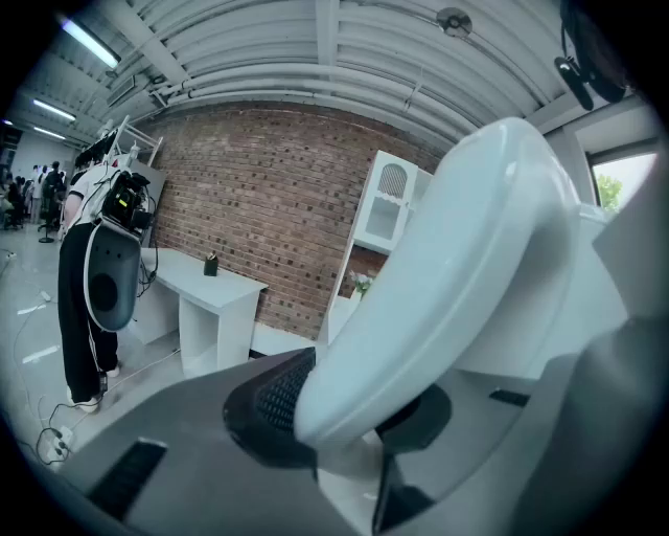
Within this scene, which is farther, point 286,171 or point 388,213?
point 286,171

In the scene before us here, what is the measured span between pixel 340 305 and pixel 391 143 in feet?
5.251

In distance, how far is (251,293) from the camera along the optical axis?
1.046 m

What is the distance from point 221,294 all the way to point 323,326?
2.445ft

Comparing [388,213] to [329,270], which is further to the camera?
[329,270]

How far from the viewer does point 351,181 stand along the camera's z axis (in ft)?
4.206

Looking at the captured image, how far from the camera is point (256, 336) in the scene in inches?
51.75

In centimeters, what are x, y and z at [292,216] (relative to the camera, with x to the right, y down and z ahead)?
(-36.2, -45.5, 129.5)

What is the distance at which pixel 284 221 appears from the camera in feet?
4.256

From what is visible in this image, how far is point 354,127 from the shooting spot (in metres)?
1.240

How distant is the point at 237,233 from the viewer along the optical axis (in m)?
1.295

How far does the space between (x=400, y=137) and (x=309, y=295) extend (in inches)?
70.69

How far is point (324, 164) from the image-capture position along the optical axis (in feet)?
4.152

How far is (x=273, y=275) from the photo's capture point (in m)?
1.329

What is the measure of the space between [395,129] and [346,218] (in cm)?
113.4

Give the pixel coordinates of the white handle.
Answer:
(448, 273)

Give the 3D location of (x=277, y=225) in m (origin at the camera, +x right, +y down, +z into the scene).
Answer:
(-0.491, -0.377, 1.298)
